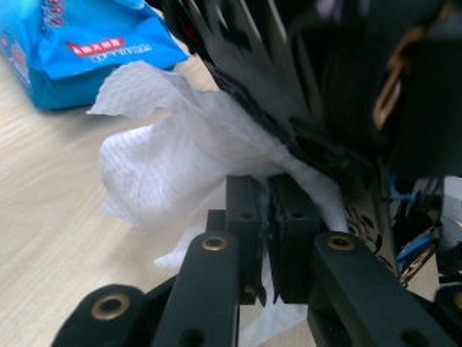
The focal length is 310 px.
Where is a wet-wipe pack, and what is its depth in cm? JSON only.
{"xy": [64, 39], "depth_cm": 21.2}
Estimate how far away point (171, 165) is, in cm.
12.5
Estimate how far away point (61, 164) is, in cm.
19.5
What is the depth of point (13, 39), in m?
0.204
